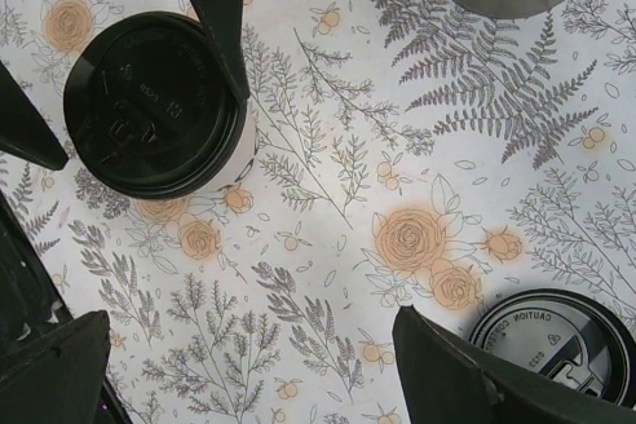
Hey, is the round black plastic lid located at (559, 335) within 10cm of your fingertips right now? no
